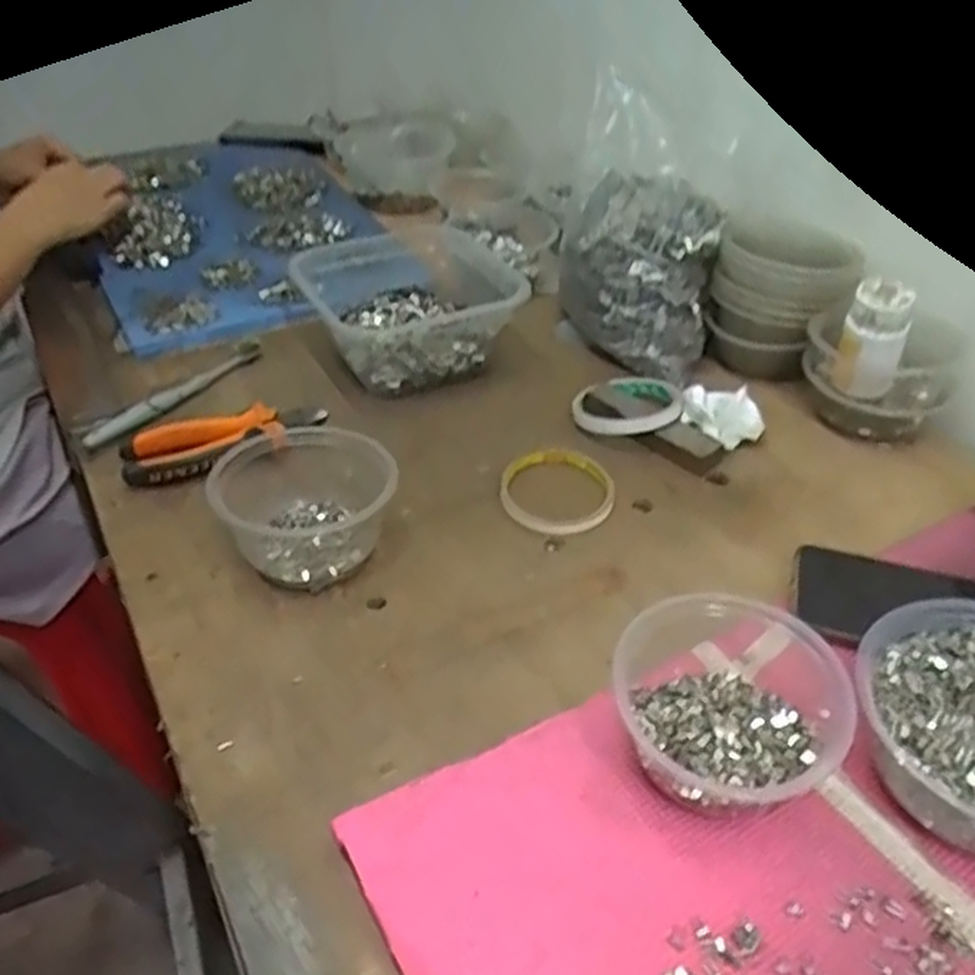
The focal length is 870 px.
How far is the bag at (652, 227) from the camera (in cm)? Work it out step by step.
Edges: (605, 68), (681, 385)
True span ≈ 28.0 cm
Span in the image = √((681 - 605)² + (385 - 68)²) = 326 px
Depth = focal length · true span / span in the image = 870 · 28.0 / 326 = 74.7 cm
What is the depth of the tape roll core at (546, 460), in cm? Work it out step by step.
Edges: (499, 492), (615, 492)
True span ≈ 8.4 cm
Span in the image = 615 - 499 = 116 px
Depth = focal length · true span / span in the image = 870 · 8.4 / 116 = 63.0 cm
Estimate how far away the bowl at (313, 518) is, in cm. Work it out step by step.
Edges: (204, 483), (398, 483)
True span ≈ 12.7 cm
Span in the image = 398 - 204 = 194 px
Depth = focal length · true span / span in the image = 870 · 12.7 / 194 = 57.0 cm
